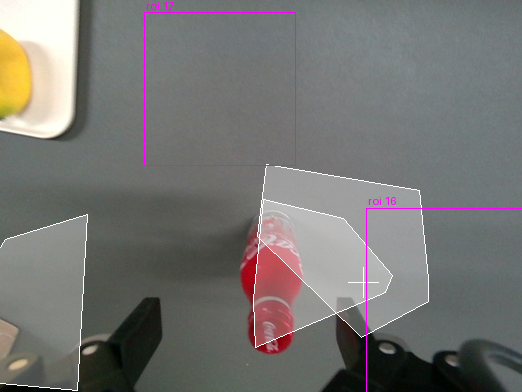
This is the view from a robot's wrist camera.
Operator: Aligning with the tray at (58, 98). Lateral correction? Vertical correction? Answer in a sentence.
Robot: The lateral and vertical move bringing the gripper in line with the tray at (58, 98) is 0.210 m to the left and 0.134 m up.
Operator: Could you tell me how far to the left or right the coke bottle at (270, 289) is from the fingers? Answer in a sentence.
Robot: The left-right offset of the coke bottle at (270, 289) with respect to the end effector is 0.014 m to the right.
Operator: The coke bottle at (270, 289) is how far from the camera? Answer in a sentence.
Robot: Seen from the camera, the coke bottle at (270, 289) lies at a depth of 0.213 m.
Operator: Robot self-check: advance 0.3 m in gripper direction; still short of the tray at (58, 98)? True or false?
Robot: false
